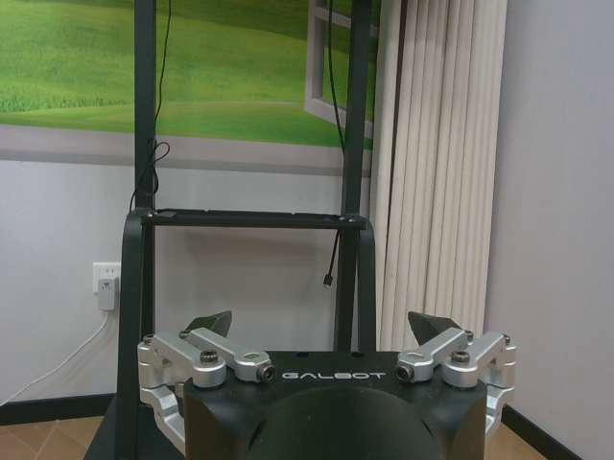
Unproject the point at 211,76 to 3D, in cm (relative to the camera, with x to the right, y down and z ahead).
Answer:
(-24.4, -42.0, 99.5)

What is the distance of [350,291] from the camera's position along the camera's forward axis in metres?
1.02

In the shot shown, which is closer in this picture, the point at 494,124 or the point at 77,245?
the point at 77,245

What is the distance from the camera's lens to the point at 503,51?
1085 mm

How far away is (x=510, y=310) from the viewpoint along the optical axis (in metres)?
1.07

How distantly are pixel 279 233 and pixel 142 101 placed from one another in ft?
1.62

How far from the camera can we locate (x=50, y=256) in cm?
95.7

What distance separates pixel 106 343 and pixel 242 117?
2.374ft

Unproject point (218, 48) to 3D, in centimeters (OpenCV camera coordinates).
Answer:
(-22.5, -49.3, 99.0)

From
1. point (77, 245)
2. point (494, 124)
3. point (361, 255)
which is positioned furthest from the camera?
point (494, 124)

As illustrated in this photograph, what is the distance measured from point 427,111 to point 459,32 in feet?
0.76

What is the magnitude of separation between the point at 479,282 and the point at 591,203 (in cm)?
36.7

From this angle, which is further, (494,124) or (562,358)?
(494,124)

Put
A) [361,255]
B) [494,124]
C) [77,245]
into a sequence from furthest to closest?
[494,124], [77,245], [361,255]

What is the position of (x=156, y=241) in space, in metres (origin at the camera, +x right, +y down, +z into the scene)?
(-0.398, 0.021, 1.020)

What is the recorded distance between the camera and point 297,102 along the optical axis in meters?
1.06

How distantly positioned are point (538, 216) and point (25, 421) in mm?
1462

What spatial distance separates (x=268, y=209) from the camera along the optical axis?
1.09 m

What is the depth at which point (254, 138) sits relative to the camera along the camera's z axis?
1.05m

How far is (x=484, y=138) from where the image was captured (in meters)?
1.06

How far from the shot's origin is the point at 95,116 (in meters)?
0.94

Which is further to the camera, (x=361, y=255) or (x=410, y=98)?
(x=410, y=98)

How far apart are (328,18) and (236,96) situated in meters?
0.32
